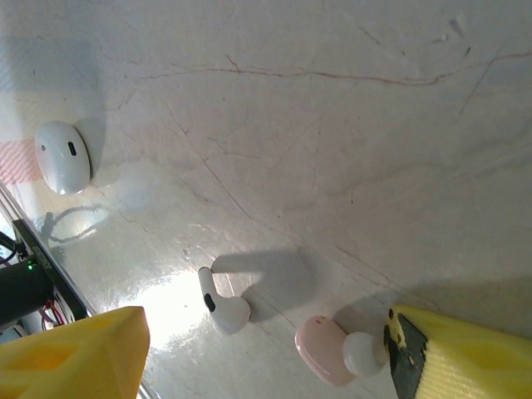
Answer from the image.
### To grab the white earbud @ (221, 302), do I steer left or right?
Left.

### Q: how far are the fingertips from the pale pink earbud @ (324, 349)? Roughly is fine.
0.02 metres.

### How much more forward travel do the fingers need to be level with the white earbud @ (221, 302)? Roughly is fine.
0.03 metres.

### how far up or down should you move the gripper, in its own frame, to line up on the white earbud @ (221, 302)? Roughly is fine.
0.02 metres down.

